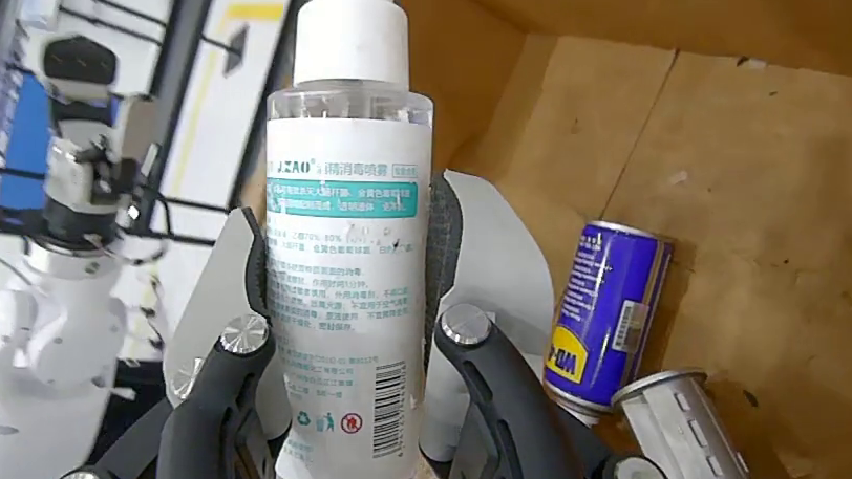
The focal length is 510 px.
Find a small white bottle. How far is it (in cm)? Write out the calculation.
Location: (348, 135)
Edge pixels: (267, 201), (427, 207)
Size in pixels = √((427 - 267)² + (207 - 201)²) = 160 px
Physical size ≈ 3.4 cm
Distance from the camera = focal length × physical size / size in pixels = 510 × 3.4 / 160 = 10.8 cm
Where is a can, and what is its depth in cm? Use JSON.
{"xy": [619, 269], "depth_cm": 25.2}
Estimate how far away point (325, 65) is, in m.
0.110
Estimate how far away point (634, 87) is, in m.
0.301
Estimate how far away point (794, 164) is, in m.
0.231
